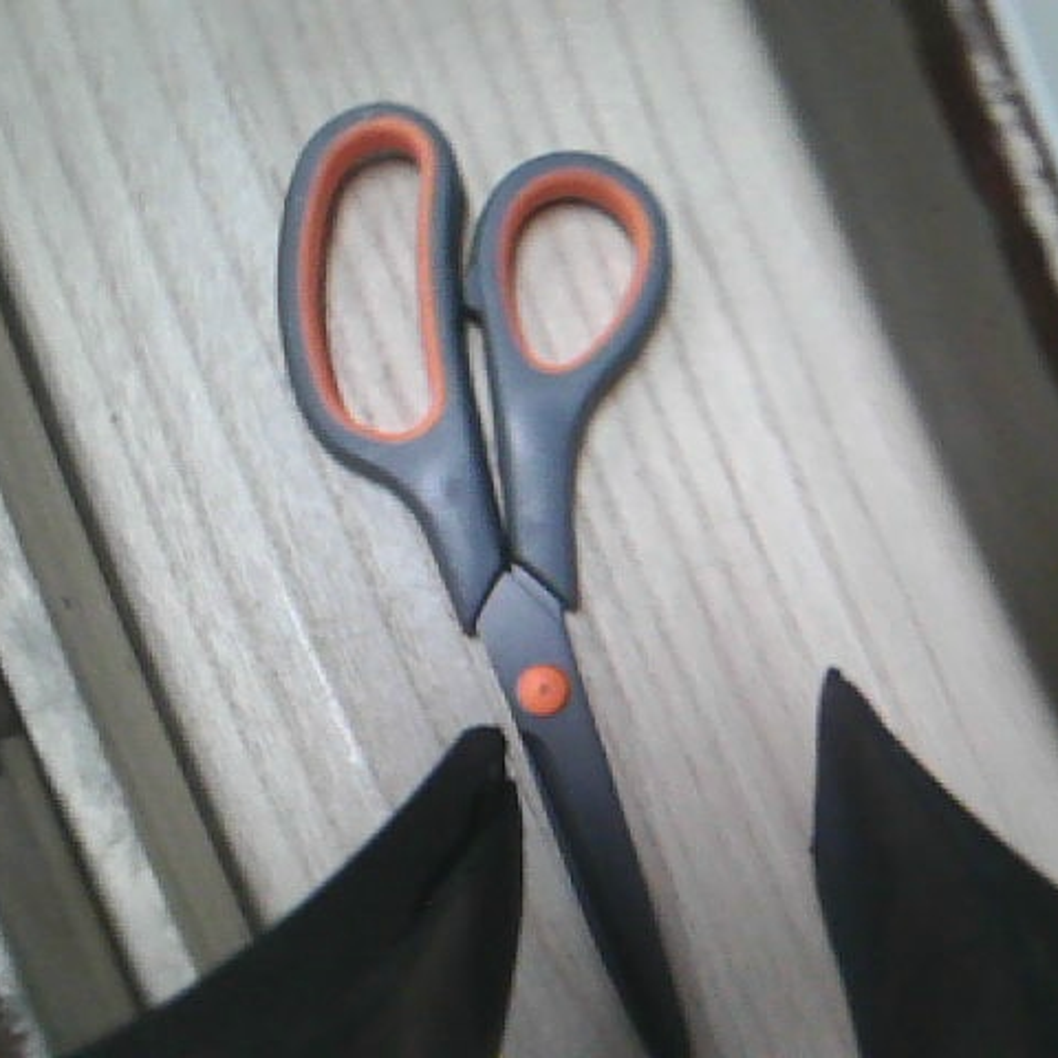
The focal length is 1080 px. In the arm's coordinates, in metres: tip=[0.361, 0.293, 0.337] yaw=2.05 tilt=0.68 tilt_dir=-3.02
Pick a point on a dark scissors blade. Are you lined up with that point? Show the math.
Dark scissors blade: at (521, 618)
Spot straight below the gripper: (542, 807)
Offset right in the picture ~ -0.005 m
Offset up in the picture ~ 0.035 m
Picture right, in the arm's axes = (cos(yaw), sin(yaw)) = (cos(2.05), sin(2.05)) = (-0.461, 0.887)
Picture up, in the arm's axes = (-sin(yaw), cos(yaw)) = (-0.887, -0.461)
Move = offset right * picture right + offset up * picture up = -0.005 * (-0.461, 0.887) + 0.035 * (-0.887, -0.461) = (-0.029, -0.021) m
Goal = tip + move = (0.361, 0.293) + (-0.029, -0.021) = (0.332, 0.272) m
Length of the move = sqrt((-0.029)**2 + (-0.021)**2) = 0.036 m
Lined up (within 0.02 m)? 0.036 >= 0.02, so no
